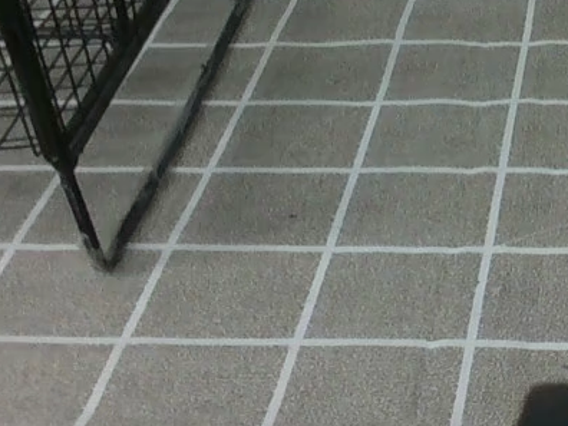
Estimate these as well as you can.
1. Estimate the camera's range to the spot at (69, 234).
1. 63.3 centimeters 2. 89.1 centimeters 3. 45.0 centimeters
3. 45.0 centimeters
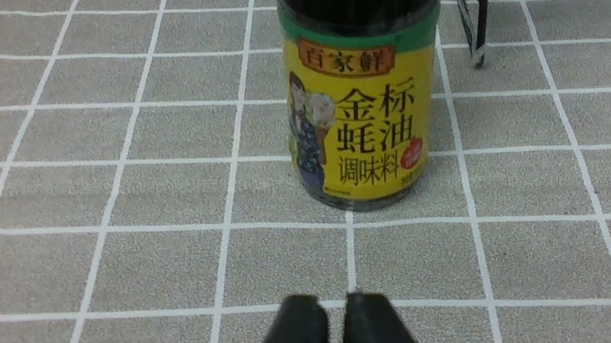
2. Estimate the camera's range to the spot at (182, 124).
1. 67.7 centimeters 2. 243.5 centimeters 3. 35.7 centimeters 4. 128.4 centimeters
3. 35.7 centimeters
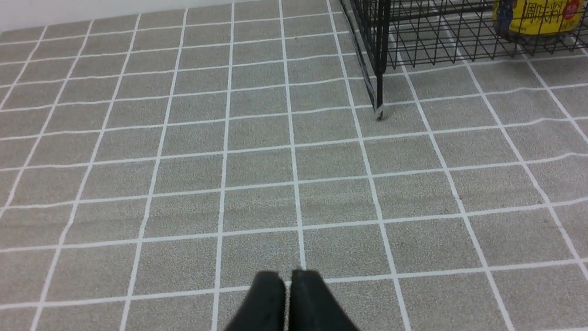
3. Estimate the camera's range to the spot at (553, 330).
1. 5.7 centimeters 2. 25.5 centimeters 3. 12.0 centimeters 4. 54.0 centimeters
2. 25.5 centimeters
